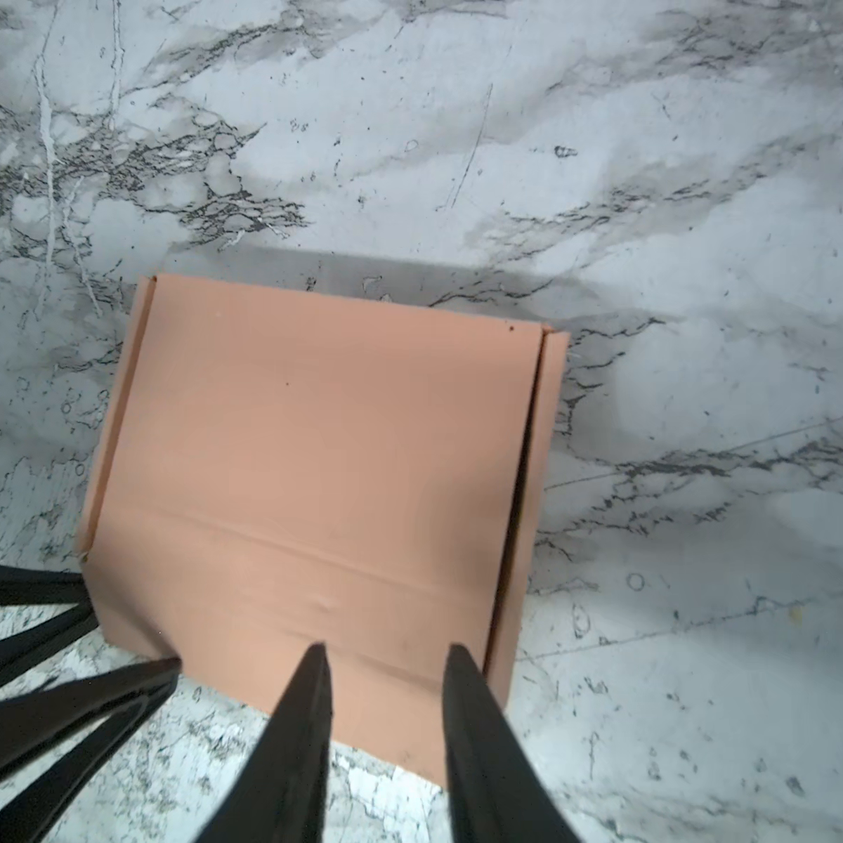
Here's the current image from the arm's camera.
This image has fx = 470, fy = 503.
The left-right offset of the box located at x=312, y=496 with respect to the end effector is 2.7 cm left.
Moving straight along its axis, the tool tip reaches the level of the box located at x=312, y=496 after 6.3 cm.
